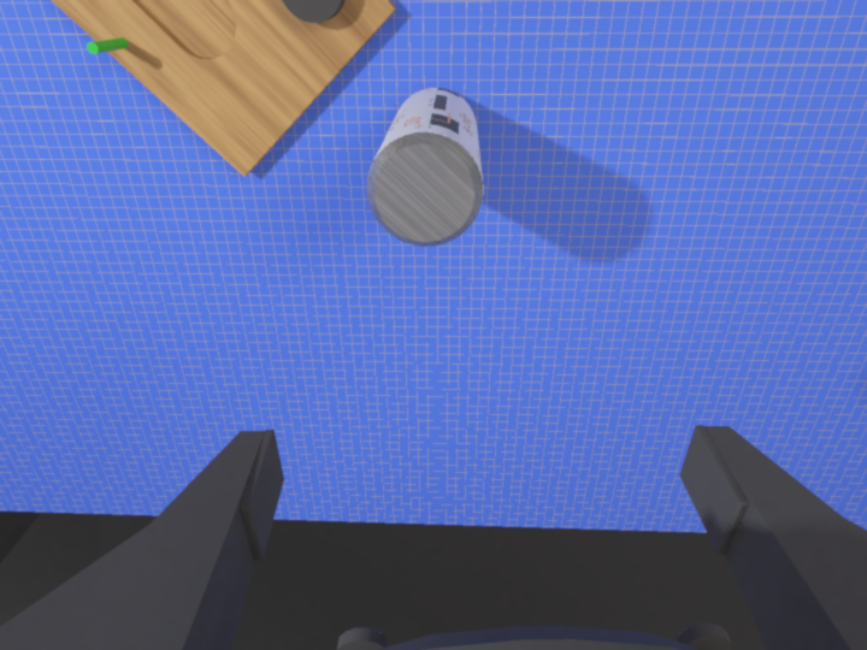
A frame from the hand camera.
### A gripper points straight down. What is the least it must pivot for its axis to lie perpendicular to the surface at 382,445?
0°

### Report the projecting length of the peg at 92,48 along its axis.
0.03 m

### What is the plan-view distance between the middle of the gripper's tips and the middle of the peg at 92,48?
0.21 m

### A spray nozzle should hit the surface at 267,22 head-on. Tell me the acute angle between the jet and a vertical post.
0°

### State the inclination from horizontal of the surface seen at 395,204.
0°

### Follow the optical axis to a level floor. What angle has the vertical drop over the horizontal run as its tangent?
59°

